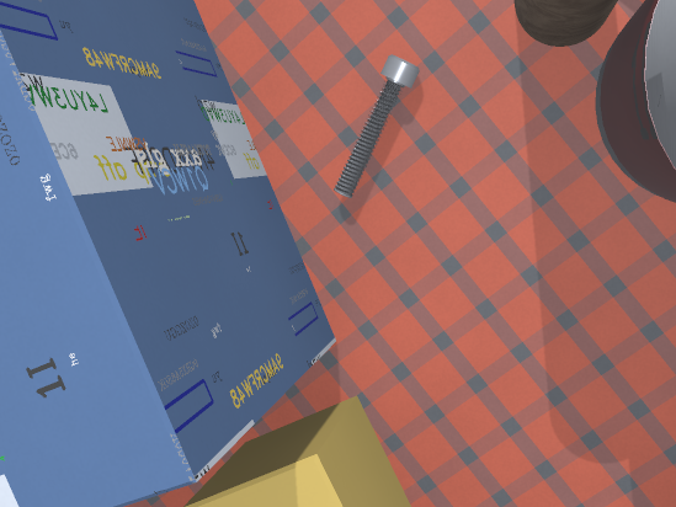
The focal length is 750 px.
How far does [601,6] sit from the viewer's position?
147 millimetres

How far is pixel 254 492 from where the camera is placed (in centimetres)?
18.4

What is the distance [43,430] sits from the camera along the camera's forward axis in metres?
0.133

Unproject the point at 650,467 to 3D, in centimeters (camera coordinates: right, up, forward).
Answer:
(8.7, -5.9, 20.5)

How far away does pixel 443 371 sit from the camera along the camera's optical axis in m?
0.216

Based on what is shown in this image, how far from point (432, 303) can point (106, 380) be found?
0.356 feet

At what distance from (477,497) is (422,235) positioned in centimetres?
7.9

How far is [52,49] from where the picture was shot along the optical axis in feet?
0.452

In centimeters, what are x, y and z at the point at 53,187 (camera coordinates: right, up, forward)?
(-4.8, 1.1, 12.6)

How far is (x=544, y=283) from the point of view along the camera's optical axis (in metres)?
0.205

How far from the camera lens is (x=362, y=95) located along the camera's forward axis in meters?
0.211

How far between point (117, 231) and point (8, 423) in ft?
0.130

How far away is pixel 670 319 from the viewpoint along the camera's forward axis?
0.651 ft
